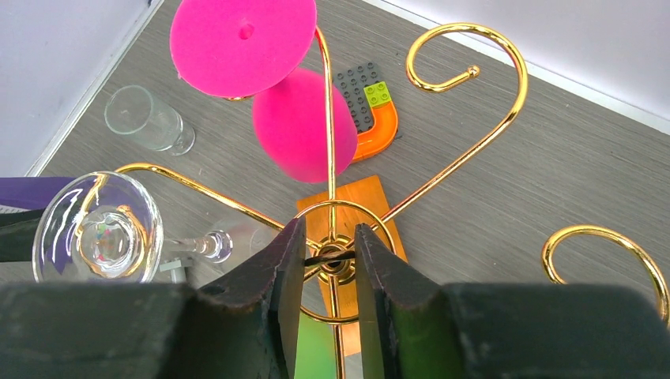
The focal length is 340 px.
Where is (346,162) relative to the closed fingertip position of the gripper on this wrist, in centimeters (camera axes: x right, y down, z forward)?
(1.2, -4.2, 15.5)

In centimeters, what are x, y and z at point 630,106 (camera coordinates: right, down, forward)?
(40.5, -11.7, 46.6)

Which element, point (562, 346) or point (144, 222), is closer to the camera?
point (562, 346)

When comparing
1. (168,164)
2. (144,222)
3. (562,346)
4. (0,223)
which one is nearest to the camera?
(562,346)

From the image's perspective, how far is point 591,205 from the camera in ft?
1.470

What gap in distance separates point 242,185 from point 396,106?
25.8 cm

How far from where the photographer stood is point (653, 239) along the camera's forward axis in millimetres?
431

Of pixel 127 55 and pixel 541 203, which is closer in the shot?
pixel 541 203

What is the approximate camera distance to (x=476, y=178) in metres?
0.473

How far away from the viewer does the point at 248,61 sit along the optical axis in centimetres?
16.4

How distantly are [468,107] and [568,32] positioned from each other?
0.147 meters

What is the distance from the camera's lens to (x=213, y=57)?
16.7 cm

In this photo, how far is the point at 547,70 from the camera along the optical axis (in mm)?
490

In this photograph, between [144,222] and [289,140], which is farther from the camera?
[289,140]

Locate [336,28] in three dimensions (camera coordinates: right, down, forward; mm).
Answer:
(-1, -259, 544)

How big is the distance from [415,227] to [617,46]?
0.331 meters

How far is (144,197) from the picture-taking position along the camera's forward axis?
160 mm

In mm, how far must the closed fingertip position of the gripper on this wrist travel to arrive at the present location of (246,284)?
73

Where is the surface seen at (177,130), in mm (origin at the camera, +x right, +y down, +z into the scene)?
(-227, -85, 483)

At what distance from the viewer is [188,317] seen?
4.0cm

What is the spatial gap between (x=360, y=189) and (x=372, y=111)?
112 millimetres

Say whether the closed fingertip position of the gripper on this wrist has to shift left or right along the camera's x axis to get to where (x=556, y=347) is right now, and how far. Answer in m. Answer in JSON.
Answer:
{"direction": "right", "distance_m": 0.023}

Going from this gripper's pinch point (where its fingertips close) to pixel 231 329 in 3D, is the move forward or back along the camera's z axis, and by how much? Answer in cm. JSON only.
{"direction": "back", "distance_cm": 10.0}

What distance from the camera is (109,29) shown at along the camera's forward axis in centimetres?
62.1

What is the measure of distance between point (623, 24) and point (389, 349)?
50.3 cm

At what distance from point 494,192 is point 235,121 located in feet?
1.300

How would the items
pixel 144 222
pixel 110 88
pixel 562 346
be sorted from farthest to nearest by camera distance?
pixel 110 88
pixel 144 222
pixel 562 346
